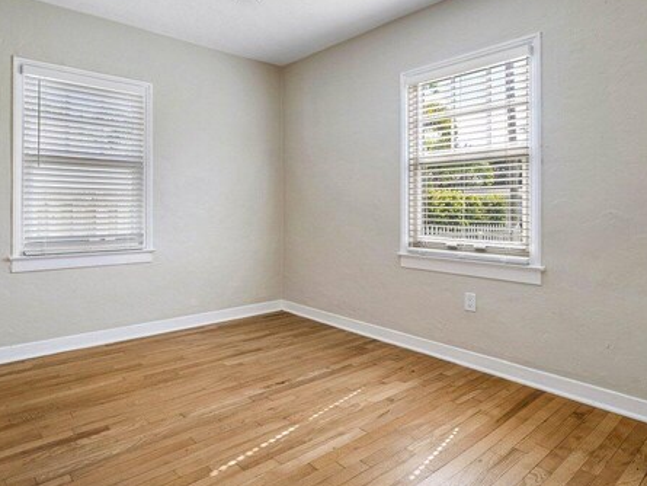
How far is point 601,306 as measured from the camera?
8.45 feet

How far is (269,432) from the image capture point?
2145 mm

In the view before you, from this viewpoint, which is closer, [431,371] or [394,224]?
[431,371]

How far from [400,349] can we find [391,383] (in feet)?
2.22

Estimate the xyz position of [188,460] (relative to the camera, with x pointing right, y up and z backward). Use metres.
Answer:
(-0.61, -0.97, -1.88)

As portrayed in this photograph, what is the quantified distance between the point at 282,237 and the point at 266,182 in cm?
64

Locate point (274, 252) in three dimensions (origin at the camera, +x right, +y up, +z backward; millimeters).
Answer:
(-555, -101, -4614)

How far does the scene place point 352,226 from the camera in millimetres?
3923

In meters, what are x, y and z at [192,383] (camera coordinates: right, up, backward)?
(-0.86, -0.91, -2.71)

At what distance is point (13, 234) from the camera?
292 cm

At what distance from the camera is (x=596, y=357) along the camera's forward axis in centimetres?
259

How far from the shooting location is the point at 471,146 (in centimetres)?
309

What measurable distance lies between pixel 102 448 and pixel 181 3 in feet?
9.87

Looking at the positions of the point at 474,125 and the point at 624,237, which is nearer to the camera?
the point at 624,237

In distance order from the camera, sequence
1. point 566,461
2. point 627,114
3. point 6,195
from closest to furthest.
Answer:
point 566,461, point 627,114, point 6,195

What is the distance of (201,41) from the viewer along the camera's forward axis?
3.80 meters

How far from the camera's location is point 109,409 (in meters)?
2.32

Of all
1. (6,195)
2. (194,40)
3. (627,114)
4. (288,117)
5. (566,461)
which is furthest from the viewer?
(288,117)

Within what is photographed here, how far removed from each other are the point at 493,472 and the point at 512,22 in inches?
104

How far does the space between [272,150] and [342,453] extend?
3.29m

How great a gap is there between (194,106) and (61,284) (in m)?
1.94

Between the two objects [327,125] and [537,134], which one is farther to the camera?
[327,125]

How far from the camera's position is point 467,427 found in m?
2.28
